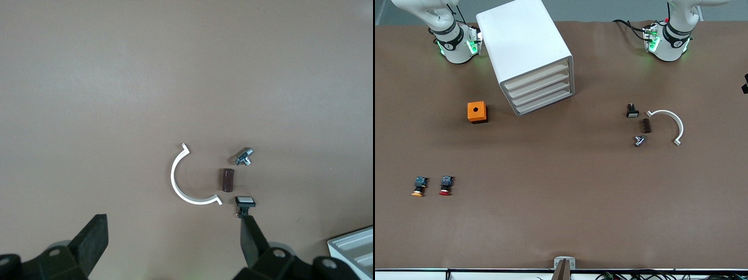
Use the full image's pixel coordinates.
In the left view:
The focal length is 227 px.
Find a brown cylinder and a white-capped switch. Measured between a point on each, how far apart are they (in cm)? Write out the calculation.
Brown cylinder: pixel (226, 180), depth: about 61.9 cm
White-capped switch: pixel (244, 202), depth: about 62.5 cm
Difference across the image: about 8.0 cm
Depth difference = 62.5 - 61.9 = 0.6 cm
Total distance = sqrt(difference across the image^2 + depth difference^2) = sqrt(8.0^2 + 0.6^2) = 8.0 cm
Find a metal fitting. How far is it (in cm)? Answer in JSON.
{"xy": [243, 156], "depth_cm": 61.5}
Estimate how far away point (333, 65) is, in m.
0.606
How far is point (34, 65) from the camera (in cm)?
57.8
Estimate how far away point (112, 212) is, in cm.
64.2
